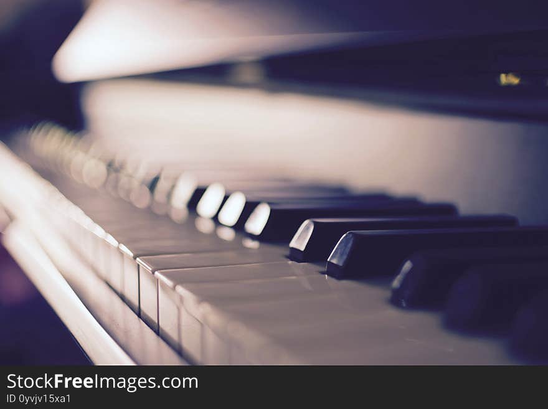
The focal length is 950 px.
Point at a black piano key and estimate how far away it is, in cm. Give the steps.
Location: (332, 230)
Edge pixels: (291, 241), (513, 216)
Size in the image = √((513 − 291)² + (241 − 216)²) = 223 px
Actual size ≈ 7.5 cm
Depth = focal length × actual size / size in the image = 950 × 7.5 / 223 = 32.0 cm
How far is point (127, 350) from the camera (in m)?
0.297
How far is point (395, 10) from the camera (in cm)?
28.9
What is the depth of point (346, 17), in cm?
30.2
